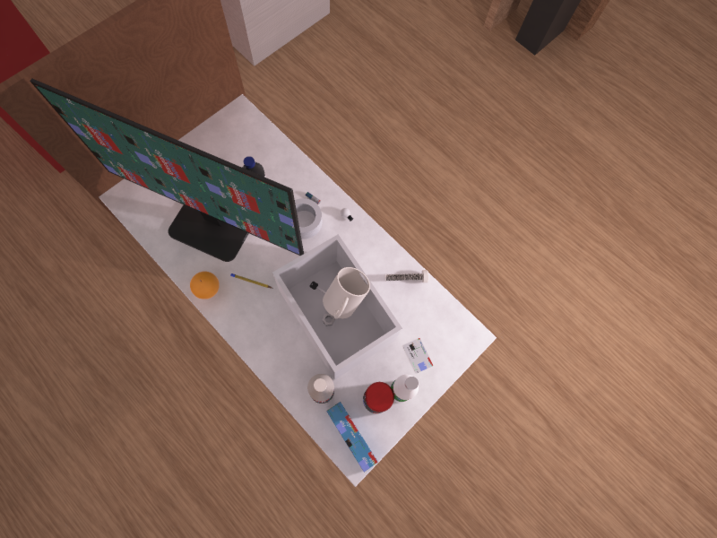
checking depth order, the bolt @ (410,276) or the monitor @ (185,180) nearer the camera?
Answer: The monitor is nearer the lens.
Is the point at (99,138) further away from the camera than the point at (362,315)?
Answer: No.
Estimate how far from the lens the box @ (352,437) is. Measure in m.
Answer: About 1.25 meters.
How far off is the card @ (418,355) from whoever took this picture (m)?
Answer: Maybe 1.37 meters.
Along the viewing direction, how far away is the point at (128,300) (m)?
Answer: About 2.21 meters.
